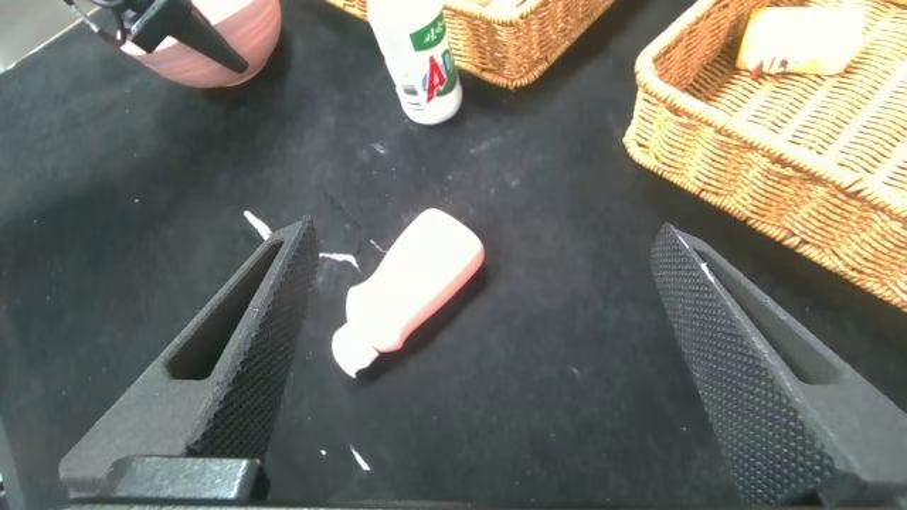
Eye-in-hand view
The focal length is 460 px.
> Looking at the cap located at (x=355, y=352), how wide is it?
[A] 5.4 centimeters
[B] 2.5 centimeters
[B] 2.5 centimeters
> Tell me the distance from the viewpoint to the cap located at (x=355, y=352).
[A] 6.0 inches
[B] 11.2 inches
[B] 11.2 inches
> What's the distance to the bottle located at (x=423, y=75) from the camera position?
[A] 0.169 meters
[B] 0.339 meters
[B] 0.339 meters
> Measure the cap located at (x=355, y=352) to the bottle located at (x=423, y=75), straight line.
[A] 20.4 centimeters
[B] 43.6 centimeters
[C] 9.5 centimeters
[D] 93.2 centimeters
[A] 20.4 centimeters
